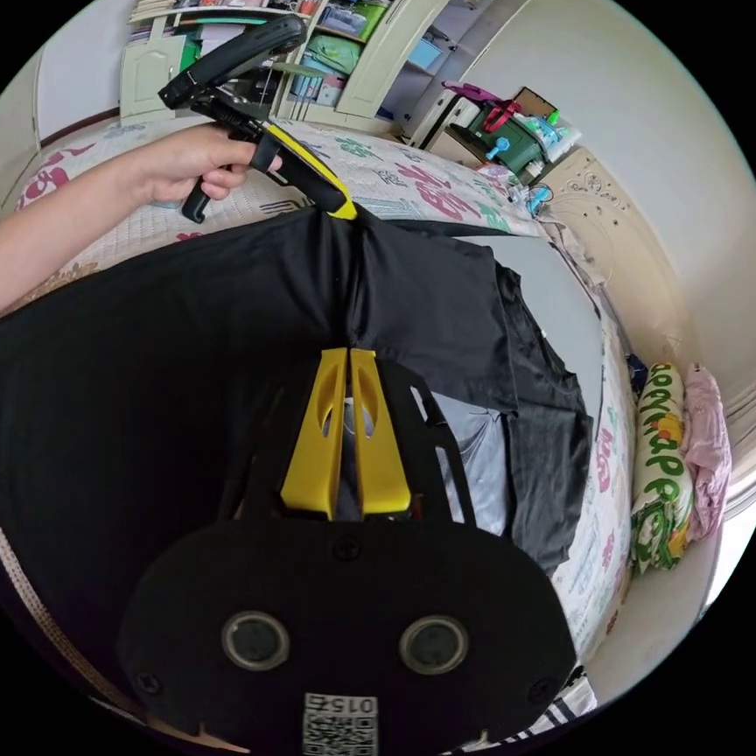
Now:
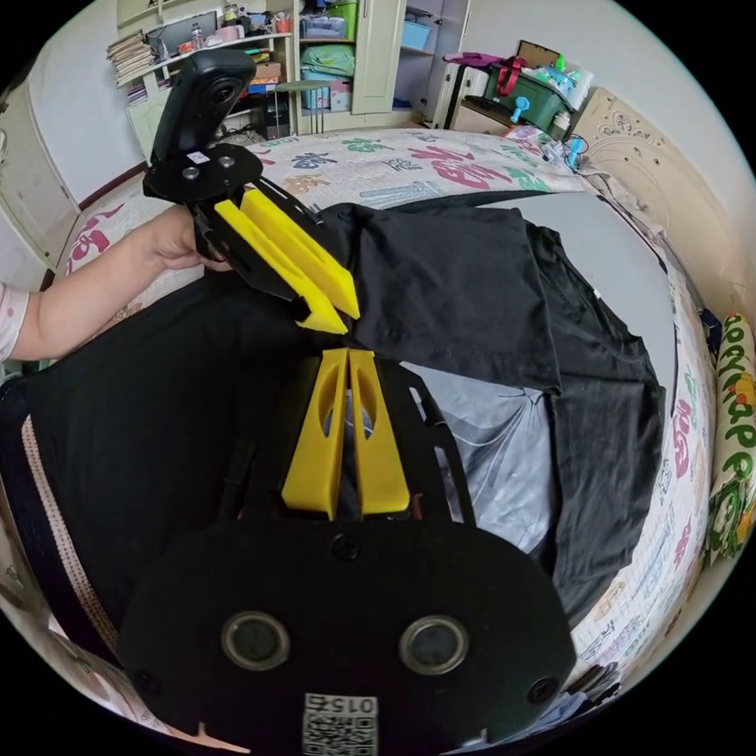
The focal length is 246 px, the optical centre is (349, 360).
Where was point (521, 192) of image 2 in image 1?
[488, 230]
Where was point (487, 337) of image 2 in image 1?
[463, 360]
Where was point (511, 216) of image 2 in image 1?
[485, 253]
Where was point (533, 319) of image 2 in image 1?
[498, 351]
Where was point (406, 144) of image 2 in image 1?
[393, 158]
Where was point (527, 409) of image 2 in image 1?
[489, 426]
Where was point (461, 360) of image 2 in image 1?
[445, 381]
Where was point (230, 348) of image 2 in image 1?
[214, 337]
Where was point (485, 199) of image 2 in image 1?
[460, 231]
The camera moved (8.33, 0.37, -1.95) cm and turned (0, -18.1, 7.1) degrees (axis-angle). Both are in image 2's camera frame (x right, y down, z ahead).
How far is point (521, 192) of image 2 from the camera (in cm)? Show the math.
In image 1: (488, 230)
Lens distortion: too large to triangulate
Depth ≈ 56.1 cm
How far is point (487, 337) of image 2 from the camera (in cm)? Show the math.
In image 1: (463, 360)
Lens distortion: too large to triangulate
Depth ≈ 29.4 cm
